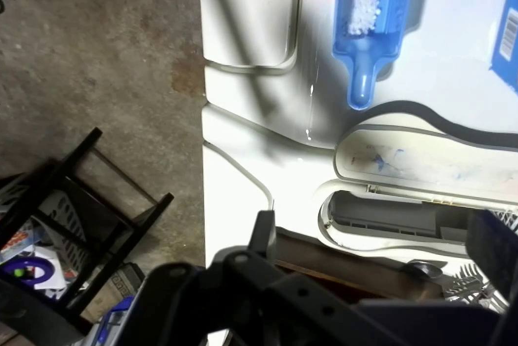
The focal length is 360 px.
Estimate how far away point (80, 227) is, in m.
1.813
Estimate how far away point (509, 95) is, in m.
0.388
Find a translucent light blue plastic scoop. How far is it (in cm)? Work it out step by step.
Pixel: (365, 47)
Opposite edges: (332, 50), (398, 56)
Apparent size = √((398 - 332)² + (56 - 50)²) = 66 px
Real size ≈ 6.0 cm
Distance from the camera = focal length · real size / apparent size = 360 · 6.0 / 66 = 32.7 cm
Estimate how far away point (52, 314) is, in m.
1.189
